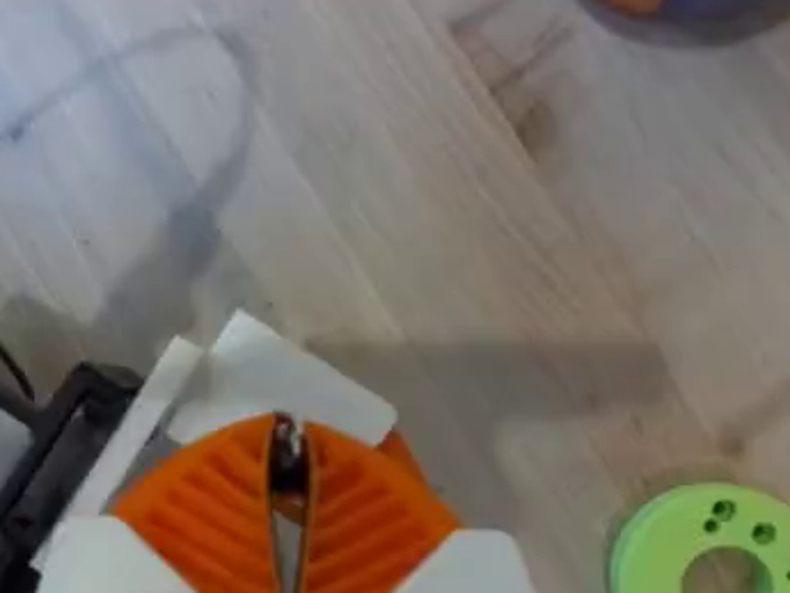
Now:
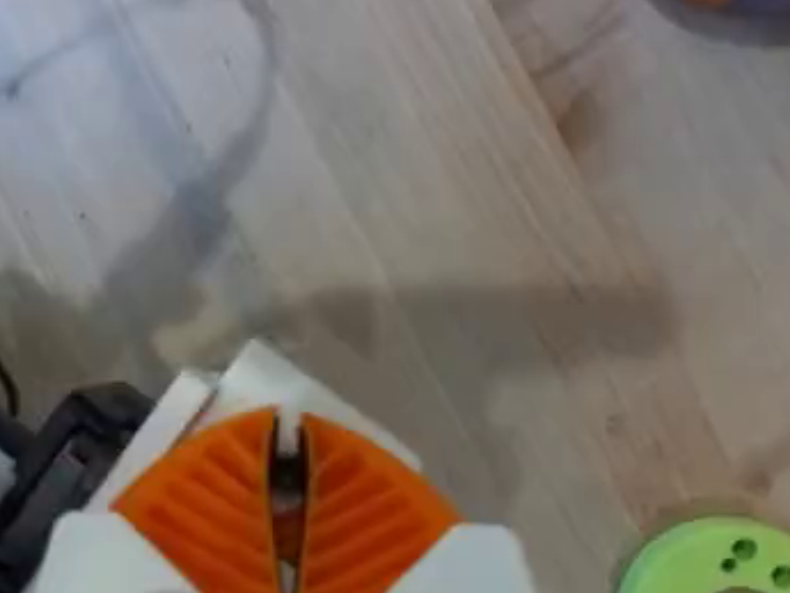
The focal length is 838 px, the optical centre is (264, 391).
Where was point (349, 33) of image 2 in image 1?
[320, 61]
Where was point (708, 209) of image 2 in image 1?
[662, 197]
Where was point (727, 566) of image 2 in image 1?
[709, 527]
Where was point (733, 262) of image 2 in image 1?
[690, 244]
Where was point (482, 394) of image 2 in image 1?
[467, 383]
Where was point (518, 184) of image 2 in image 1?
[485, 186]
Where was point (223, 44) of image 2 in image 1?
[206, 79]
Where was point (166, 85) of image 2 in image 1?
[156, 119]
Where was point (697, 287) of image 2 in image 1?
[658, 270]
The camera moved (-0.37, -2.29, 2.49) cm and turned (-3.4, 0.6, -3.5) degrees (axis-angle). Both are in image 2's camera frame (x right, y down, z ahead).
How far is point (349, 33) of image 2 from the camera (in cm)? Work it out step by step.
Match in image 1: (320, 61)
Lens distortion: small
With the camera's turn undone = (320, 61) rotated by (3.4, -0.6, 3.5) degrees = (335, 6)
Disparity in y = 6 - 33 = -27 px
Pixels from centre = 6 - 391 = -385 px
Depth = (focal length * move down - pixels from centre * move ahead) / disparity = (838 * (-2.29) - (-385) * 2.49) / (-27) = (-1919.02 - (-958.65)) / (-27) = -960.37 / (-27) = 35.6 cm
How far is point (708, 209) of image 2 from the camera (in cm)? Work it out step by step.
Match in image 1: (662, 197)
Lens distortion: small
With the camera's turn undone = (662, 197) rotated by (3.4, -0.6, 3.5) degrees = (670, 170)
Disparity in y = 170 - 209 = -39 px
Pixels from centre = 170 - 391 = -221 px
Depth = (focal length * move down - pixels from centre * move ahead) / disparity = (838 * (-2.29) - (-221) * 2.49) / (-39) = (-1919.02 - (-550.29)) / (-39) = -1368.73 / (-39) = 35.1 cm
